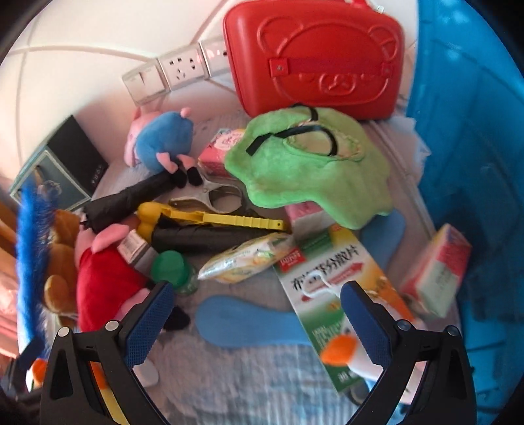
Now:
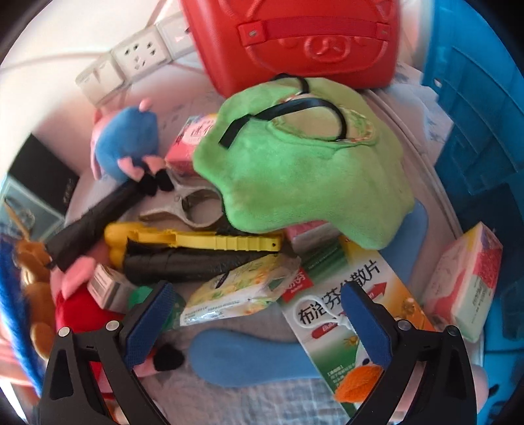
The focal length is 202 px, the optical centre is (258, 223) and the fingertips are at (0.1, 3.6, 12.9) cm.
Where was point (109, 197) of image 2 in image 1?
[145, 181]
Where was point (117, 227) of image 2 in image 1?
[152, 204]
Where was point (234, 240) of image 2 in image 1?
[250, 219]
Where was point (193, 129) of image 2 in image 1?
[224, 138]
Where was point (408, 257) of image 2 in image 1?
[386, 249]
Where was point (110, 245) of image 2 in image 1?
[141, 219]
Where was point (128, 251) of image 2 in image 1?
[158, 224]
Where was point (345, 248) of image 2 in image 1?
[332, 236]
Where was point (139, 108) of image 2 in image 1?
[180, 113]
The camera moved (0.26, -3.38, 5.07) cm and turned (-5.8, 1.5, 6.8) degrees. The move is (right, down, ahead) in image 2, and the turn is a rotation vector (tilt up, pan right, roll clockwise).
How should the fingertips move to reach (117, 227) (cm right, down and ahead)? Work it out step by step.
In image 1: (152, 204)
Lens distortion: significant, but it mostly cancels in the depth
With the camera's turn undone = (152, 204) rotated by (5.8, -1.5, -6.8) degrees = (141, 196)
Shift in y = 196 - 227 = -31 px
Pixels from centre = 196 - 223 = -27 px
Depth = (focal length * move down - pixels from centre * move ahead) / shift = (202 * (-3.38) - (-27) * 5.07) / (-31) = (-682.76 - (-136.89)) / (-31) = -545.87 / (-31) = 17.6 cm
Right of the camera ≈ -14.8 cm
Down from the camera ≈ 0.4 cm
Offset = (right, down, depth) - fingertips = (-14.8, 0.4, 17.6) - (0.1, 3.6, 12.9) = (-14.9, -3.2, 4.7) cm
Between the fingers? no
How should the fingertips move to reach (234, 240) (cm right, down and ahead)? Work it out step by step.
In image 1: (250, 219)
Lens distortion: small
With the camera's turn undone = (250, 219) rotated by (5.8, -1.5, -6.8) degrees = (243, 200)
Shift in y = 200 - 240 = -40 px
Pixels from centre = 200 - 223 = -23 px
Depth = (focal length * move down - pixels from centre * move ahead) / shift = (202 * (-3.38) - (-23) * 5.07) / (-40) = (-682.76 - (-116.61)) / (-40) = -566.15 / (-40) = 14.2 cm
Right of the camera = (x - centre x) * depth / focal length = (234 - 258) * 14.2 / 202 = -1.7 cm
Down from the camera = (y - centre y) * depth / focal length = (240 - 223) * 14.2 / 202 = 1.2 cm
Offset = (right, down, depth) - fingertips = (-1.7, 1.2, 14.2) - (0.1, 3.6, 12.9) = (-1.8, -2.4, 1.3) cm
Between the fingers? no
